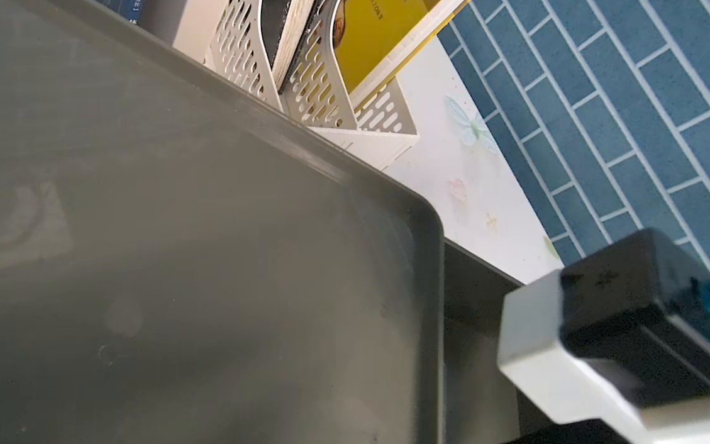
### Which is farther out, the point at 165,435 or the point at 309,432?
the point at 309,432

### Report the depth value at the point at 4,91. (in inches)
4.1 inches

### Measure how far the point at 24,333 and the point at 309,432 are from each other. (in inches)
3.2 inches

### Estimate the depth separation of the point at 16,88 relative to the point at 24,333. (in inches)
0.8 inches

### I want to know how far the point at 687,312 is from the camera. (in inches)
4.5 inches

### Determine whether the point at 691,419 is located at a distance greater than 2 inches from the camera. Yes or no?
yes

